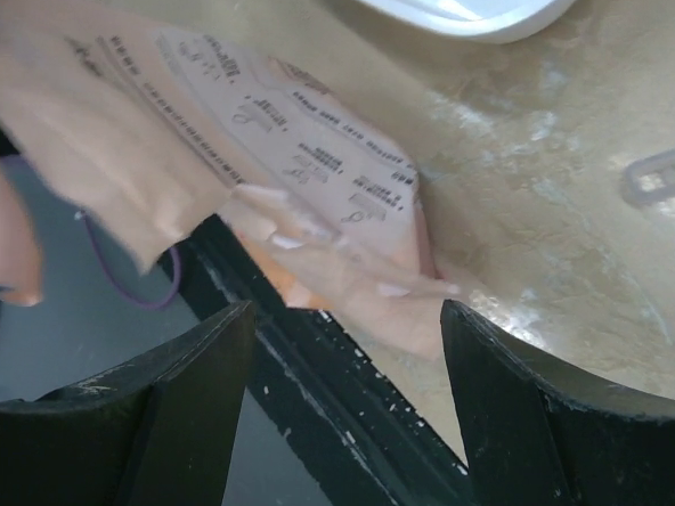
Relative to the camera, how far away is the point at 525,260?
30.0 cm

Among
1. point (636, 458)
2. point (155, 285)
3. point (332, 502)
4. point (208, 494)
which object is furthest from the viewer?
point (155, 285)

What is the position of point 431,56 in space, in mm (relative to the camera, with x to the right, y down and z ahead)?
(70, -147, 331)

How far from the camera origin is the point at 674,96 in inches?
10.10

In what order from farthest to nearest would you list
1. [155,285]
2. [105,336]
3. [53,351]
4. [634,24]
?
[53,351] > [105,336] > [155,285] > [634,24]

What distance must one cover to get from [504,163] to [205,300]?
0.979ft

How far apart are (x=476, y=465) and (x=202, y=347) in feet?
0.235

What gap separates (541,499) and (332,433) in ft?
1.053

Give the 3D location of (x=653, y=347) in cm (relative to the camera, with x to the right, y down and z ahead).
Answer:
(19.2, 5.7, 26.3)

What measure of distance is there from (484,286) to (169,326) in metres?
0.321

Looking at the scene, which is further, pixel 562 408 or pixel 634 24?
pixel 634 24

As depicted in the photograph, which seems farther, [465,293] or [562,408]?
[465,293]

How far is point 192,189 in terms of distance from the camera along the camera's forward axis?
153mm

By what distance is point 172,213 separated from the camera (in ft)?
0.474

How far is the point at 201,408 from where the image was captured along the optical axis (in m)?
0.100

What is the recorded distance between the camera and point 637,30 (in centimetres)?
26.5

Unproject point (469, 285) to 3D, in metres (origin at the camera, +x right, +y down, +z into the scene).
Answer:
(0.095, 0.023, 0.319)

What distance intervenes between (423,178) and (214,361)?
25.9 centimetres

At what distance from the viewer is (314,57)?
1.257ft

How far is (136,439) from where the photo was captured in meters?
0.071

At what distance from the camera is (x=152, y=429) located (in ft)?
0.251

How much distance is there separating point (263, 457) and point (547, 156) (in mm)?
342

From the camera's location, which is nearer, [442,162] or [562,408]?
[562,408]
